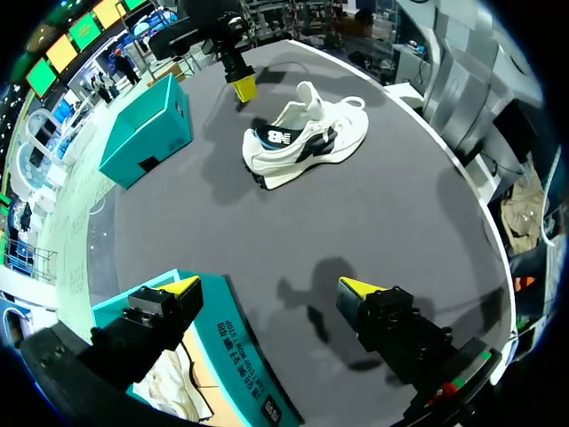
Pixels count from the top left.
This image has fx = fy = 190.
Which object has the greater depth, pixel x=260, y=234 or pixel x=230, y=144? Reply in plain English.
Farther: pixel x=230, y=144

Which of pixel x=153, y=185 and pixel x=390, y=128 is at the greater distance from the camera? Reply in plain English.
Pixel x=153, y=185 is the farther one.

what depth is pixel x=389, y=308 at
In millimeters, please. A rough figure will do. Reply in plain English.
Its depth is about 62 millimetres.

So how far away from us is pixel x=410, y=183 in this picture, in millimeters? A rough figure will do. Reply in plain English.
327 millimetres or so.

